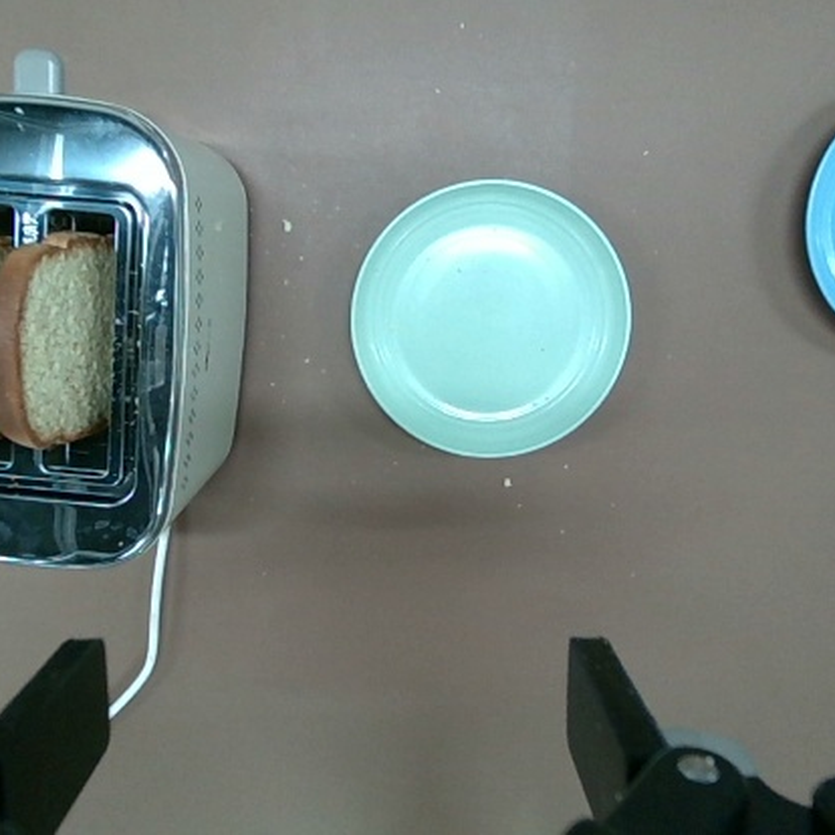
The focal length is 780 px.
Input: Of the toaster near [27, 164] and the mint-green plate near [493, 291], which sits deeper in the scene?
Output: mint-green plate
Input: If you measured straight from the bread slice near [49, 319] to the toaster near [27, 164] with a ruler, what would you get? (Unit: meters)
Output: 0.082
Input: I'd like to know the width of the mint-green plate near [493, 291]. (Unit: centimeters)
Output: 19.8
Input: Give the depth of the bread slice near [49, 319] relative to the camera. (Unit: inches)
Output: 14.8
